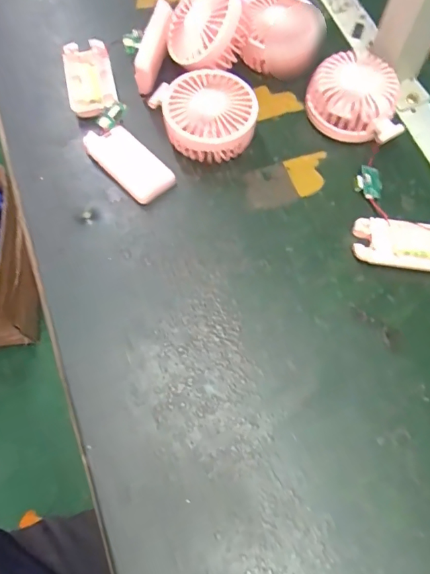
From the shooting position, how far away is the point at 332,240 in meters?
0.420

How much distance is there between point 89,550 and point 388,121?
0.501 m

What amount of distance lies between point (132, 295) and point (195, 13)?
0.295 metres

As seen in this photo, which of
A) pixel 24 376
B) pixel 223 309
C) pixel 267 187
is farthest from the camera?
pixel 24 376

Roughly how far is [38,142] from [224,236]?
212 mm

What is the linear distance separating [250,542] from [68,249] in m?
0.280

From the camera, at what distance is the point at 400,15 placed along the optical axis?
1.436 feet

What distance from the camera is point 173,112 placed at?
0.425m

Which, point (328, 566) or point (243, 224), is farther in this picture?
point (243, 224)

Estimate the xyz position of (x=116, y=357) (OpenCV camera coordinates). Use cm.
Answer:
(-8.1, 5.8, 37.3)

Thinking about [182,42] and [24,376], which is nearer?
[182,42]

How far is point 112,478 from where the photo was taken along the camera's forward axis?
1.124 ft

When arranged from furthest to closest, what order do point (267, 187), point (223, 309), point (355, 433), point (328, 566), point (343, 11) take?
point (343, 11) > point (267, 187) > point (223, 309) > point (355, 433) > point (328, 566)

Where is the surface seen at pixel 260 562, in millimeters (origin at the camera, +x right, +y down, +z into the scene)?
(32, 196, 324)

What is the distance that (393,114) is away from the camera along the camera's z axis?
0.459m

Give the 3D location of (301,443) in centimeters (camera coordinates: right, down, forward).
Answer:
(6.7, 12.2, 35.5)

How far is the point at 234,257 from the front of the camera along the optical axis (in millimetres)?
413

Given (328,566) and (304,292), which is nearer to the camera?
(328,566)

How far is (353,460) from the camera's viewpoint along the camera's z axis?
0.350m

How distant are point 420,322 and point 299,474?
0.168m

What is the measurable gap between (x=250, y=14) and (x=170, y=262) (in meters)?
0.285

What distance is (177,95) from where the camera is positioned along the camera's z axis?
1.400 feet

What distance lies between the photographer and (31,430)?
0.962 metres
